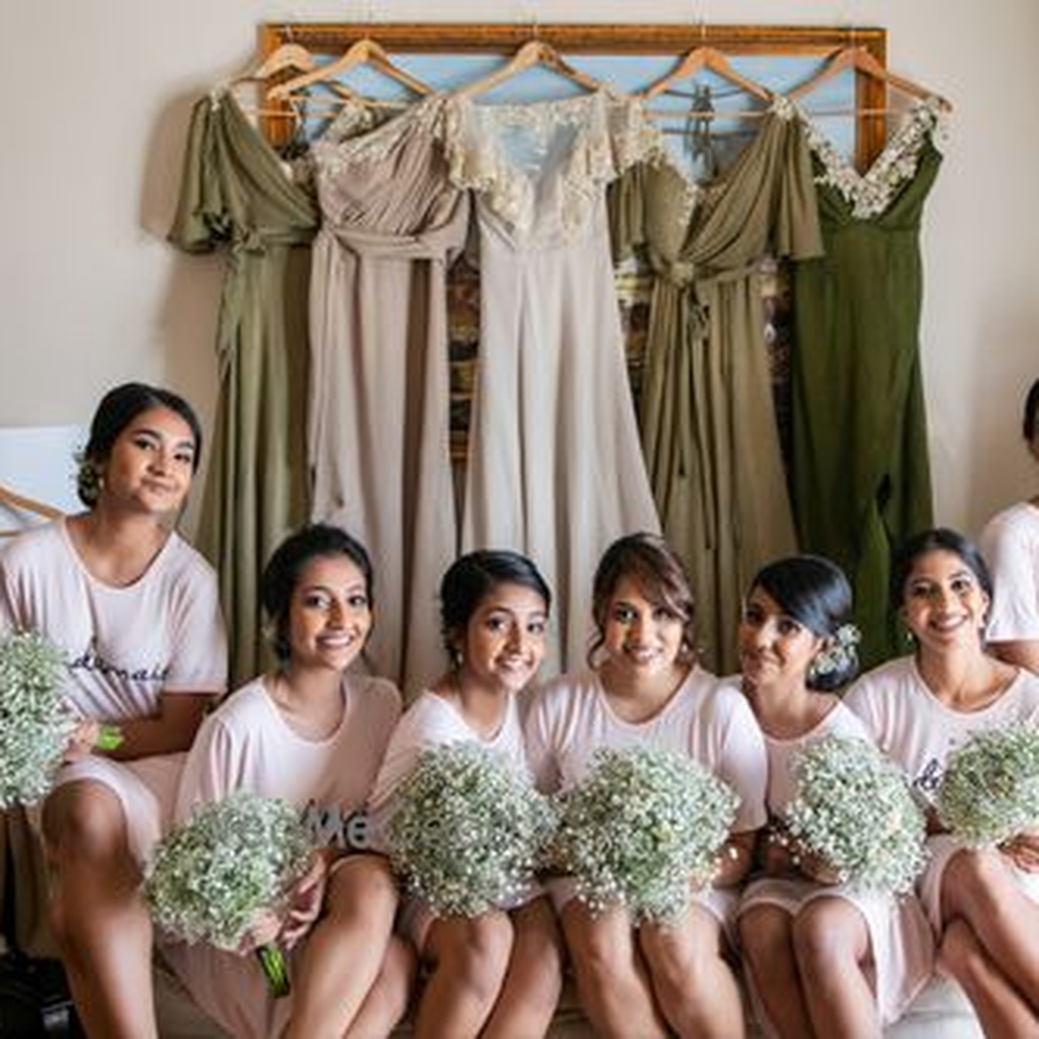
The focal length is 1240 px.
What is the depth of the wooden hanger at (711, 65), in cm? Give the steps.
Opposite edges: (641, 91), (774, 95)
Physical size ≈ 32.7 cm
Size in the image = √((774 - 641)² + (95 - 91)²) = 133 px
Distance = focal length × physical size / size in the image = 1240 × 32.7 / 133 = 304.9 cm
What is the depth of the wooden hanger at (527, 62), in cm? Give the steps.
Opposite edges: (455, 91), (600, 84)
Physical size ≈ 35.7 cm
Size in the image = √((600 - 455)² + (91 - 84)²) = 145 px
Distance = focal length × physical size / size in the image = 1240 × 35.7 / 145 = 305.3 cm
